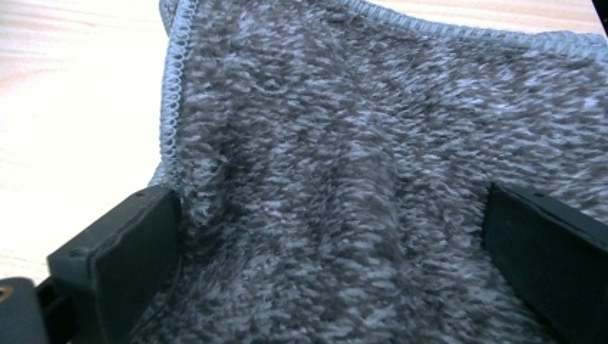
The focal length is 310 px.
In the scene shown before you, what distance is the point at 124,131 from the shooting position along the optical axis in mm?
122

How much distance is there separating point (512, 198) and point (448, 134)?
2.7cm

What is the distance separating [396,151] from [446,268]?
34 millimetres

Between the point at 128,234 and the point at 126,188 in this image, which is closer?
the point at 128,234

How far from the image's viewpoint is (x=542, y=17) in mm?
149

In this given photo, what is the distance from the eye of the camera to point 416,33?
100mm

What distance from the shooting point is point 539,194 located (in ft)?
0.234

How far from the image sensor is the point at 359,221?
2.97 inches

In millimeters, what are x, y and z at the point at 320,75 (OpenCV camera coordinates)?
(5, -30, 97)

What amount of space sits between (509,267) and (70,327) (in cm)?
9.1

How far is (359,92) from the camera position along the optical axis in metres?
0.099

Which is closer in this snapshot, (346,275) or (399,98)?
(346,275)

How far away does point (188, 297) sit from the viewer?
7.1 cm

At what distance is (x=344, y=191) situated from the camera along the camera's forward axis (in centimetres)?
8.1

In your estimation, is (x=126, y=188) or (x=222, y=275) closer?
(x=222, y=275)

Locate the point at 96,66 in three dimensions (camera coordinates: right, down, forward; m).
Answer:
(-0.093, -0.047, 0.140)

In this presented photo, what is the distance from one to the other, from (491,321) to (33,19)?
0.228m
